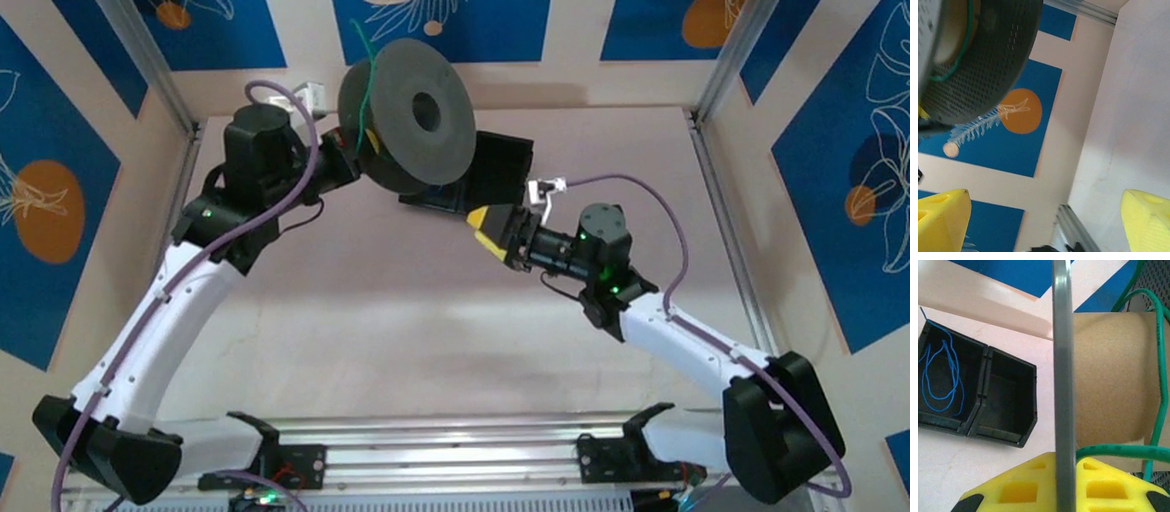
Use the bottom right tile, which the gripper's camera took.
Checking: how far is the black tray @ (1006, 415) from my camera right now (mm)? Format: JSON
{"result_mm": 542}
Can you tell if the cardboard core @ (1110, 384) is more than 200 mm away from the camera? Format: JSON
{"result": false}
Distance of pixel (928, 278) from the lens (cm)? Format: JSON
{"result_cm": 49.8}
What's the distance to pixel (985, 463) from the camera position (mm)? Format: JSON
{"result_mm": 470}
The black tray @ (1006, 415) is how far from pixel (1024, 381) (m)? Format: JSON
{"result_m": 0.085}
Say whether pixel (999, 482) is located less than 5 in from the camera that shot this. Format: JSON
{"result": true}
